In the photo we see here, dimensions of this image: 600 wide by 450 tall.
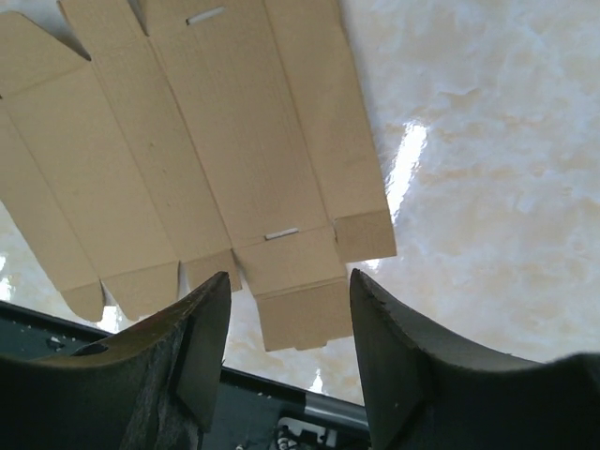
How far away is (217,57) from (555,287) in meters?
0.336

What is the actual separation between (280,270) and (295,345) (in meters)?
0.082

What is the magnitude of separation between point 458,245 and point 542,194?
0.242ft

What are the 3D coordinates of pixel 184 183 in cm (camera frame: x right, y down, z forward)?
(-9.7, -3.8, 30.9)

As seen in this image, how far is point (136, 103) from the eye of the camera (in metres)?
0.289

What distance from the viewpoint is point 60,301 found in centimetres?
36.6

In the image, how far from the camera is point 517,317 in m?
0.328

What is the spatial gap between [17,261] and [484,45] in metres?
0.445

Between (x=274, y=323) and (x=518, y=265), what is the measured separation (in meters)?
0.222

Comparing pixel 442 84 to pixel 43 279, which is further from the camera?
pixel 43 279

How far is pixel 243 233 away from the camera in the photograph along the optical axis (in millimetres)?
321

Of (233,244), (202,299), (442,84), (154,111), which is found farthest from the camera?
(233,244)

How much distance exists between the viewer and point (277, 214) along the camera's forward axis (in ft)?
1.025

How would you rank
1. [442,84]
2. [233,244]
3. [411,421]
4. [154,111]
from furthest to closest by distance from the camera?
[233,244] → [154,111] → [442,84] → [411,421]

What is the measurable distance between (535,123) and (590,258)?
12.7cm

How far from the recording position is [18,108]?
299mm

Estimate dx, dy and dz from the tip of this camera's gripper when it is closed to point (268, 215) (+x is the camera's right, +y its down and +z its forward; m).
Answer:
(-0.023, -0.031, 0.164)

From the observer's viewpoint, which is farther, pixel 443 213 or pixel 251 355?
pixel 251 355

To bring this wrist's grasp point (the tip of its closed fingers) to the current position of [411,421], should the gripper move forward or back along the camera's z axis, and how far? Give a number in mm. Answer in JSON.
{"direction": "back", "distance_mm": 76}

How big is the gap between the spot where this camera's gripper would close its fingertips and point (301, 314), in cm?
20.5

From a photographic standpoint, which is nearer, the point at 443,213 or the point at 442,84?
the point at 442,84

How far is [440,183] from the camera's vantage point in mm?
291

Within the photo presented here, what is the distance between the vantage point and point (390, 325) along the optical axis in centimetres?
9.1

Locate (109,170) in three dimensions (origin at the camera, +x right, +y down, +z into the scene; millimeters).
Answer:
(-162, -49, 310)

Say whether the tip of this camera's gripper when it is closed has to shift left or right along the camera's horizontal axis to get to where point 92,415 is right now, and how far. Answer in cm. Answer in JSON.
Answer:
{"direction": "left", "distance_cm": 2.6}

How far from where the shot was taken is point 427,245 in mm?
311

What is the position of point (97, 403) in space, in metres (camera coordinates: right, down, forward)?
(-0.028, 0.024, 0.050)
